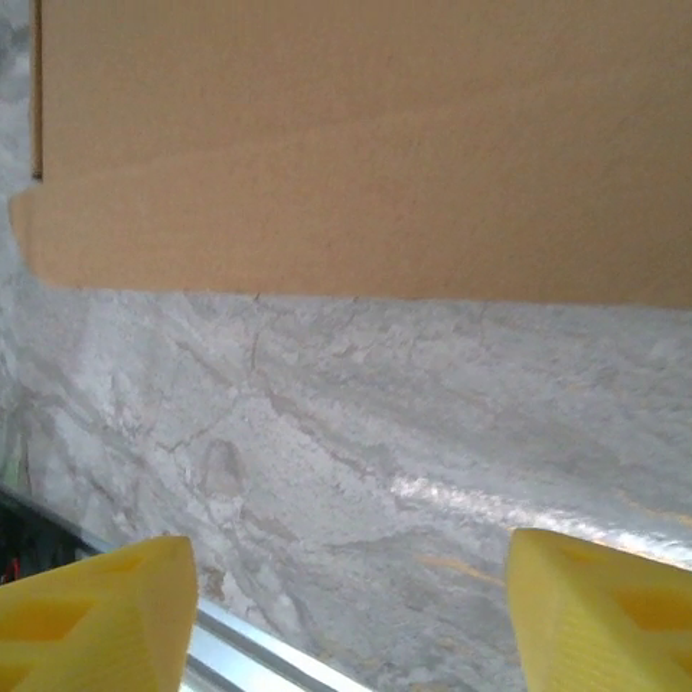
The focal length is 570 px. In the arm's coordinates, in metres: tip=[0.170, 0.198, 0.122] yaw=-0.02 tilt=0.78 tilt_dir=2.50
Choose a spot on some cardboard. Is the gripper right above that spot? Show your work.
Cardboard: at (201, 186)
Going straight down, the gripper lands at: (565, 450)
Error right in the image ≈ -0.109 m
Error up in the image ≈ 0.091 m
Image right, in the arm's axes = (cos(yaw), sin(yaw)) = (cos(-0.02), sin(-0.02)) = (1.000, -0.020)
Image up, in the arm's axes = (-sin(yaw), cos(yaw)) = (0.020, 1.000)
Move = error right * image right + error up * image up = -0.109 * (1.000, -0.020) + 0.091 * (0.020, 1.000) = (-0.107, 0.093) m
New position = tip + move = (0.170, 0.198) + (-0.107, 0.093) = (0.063, 0.291) m
Distance to move = sqrt((-0.107)^2 + 0.093^2) = 0.142 m
Lined up (within 0.02 m)? 0.142 >= 0.02, so no
